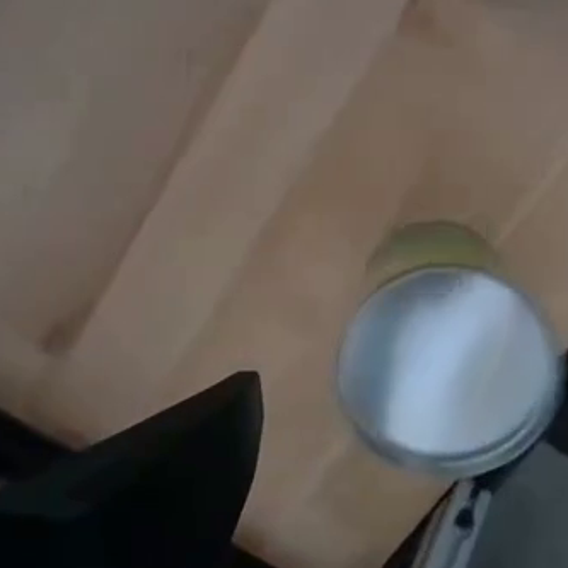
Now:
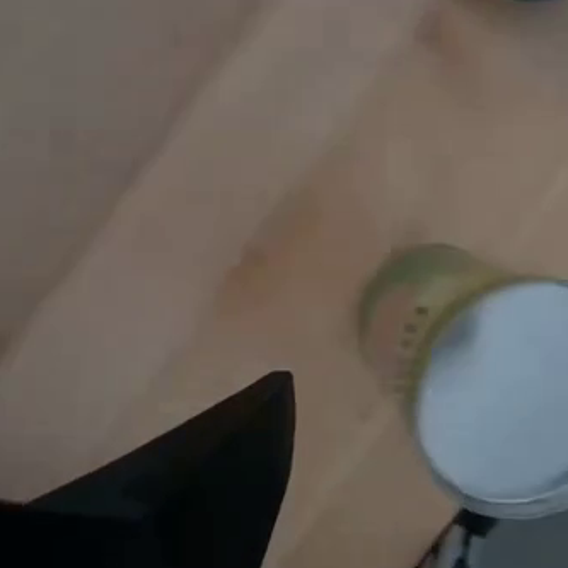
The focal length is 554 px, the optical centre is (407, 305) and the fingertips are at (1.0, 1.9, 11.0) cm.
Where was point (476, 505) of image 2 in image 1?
[424, 460]
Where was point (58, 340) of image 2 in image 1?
[127, 304]
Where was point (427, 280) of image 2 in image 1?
[389, 260]
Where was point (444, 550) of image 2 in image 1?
[453, 499]
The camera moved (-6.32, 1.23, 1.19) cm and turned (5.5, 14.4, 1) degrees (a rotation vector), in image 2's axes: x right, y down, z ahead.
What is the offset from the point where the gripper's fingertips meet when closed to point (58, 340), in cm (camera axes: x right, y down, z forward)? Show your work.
Match in image 1: (127, 304)
Lens distortion: small
Without the rotation = (127, 304) rotated by (-5.5, -14.4, -1) degrees = (-80, 370)
Parallax in x = -80 - 58 = -138 px
Pixels from centre = -80 - 407 = -487 px
Depth = (focal length · move right - pixels from centre · move ahead) / parallax = (554 · (-6.32) - (-487) · 1.19) / (-138) = (-3501.28 - (-579.53)) / (-138) = -2921.75 / (-138) = 21.2 cm
Right of the camera ≈ -13.5 cm
Down from the camera ≈ 1.4 cm
From the fingertips = (right, down, depth) - fingertips = (-13.5, 1.4, 21.2) - (1.0, 1.9, 11.0) = (-14.5, -0.5, 10.2) cm
Between the fingers? no
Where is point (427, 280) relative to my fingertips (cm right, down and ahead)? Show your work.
Match in image 1: (389, 260)
Lens distortion: small
Without the rotation = (389, 260) rotated by (-5.5, -14.4, -1) degrees = (245, 314)
Parallax in x = 245 - 427 = -182 px
Pixels from centre = 245 - 407 = -162 px
Depth = (focal length · move right - pixels from centre · move ahead) / parallax = (554 · (-6.32) - (-162) · 1.19) / (-182) = (-3501.28 - (-192.78)) / (-182) = -3308.5 / (-182) = 18.2 cm
Right of the camera = (x - centre x) · depth / focal length = (427 - 407) · 18.2 / 554 = 0.7 cm
Down from the camera = (y - centre y) · depth / focal length = (280 - 305) · 18.2 / 554 = -0.8 cm
From the fingertips = (right, down, depth) - fingertips = (0.7, -0.8, 18.2) - (1.0, 1.9, 11.0) = (-0.3, -2.7, 7.2) cm
Between the fingers? no
